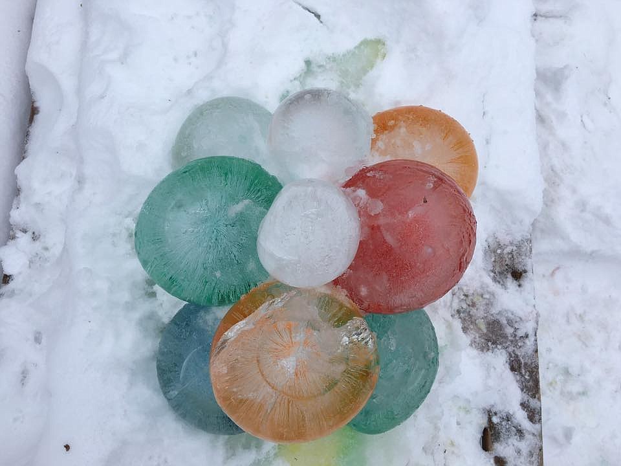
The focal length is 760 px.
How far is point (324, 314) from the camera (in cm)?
81.9
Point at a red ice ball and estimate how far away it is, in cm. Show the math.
Location: (407, 236)
Edges: (393, 312), (420, 162)
Size in pixels = sqrt((420 - 393)**2 + (312 - 162)**2) = 152 px
Real size ~ 16.6 cm
Distance from the camera = focal length * real size / size in pixels = 760 * 16.6 / 152 = 83.0 cm
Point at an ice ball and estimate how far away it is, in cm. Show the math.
Location: (292, 362)
Edges: (212, 377), (375, 348)
Size in pixels = sqrt((375 - 212)**2 + (377 - 348)**2) = 166 px
Real size ~ 17.6 cm
Distance from the camera = focal length * real size / size in pixels = 760 * 17.6 / 166 = 80.6 cm
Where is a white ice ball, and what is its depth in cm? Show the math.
Location: (308, 233)
Edges: (284, 281), (334, 186)
Size in pixels = sqrt((334 - 284)**2 + (281 - 186)**2) = 107 px
Real size ~ 11.2 cm
Distance from the camera = focal length * real size / size in pixels = 760 * 11.2 / 107 = 79.6 cm
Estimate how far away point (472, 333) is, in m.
1.06
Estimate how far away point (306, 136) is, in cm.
86.9
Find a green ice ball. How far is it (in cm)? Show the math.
Location: (206, 229)
Edges: (174, 295), (239, 159)
Size in pixels = sqrt((239 - 174)**2 + (295 - 159)**2) = 151 px
Real size ~ 16.6 cm
Distance from the camera = focal length * real size / size in pixels = 760 * 16.6 / 151 = 83.5 cm
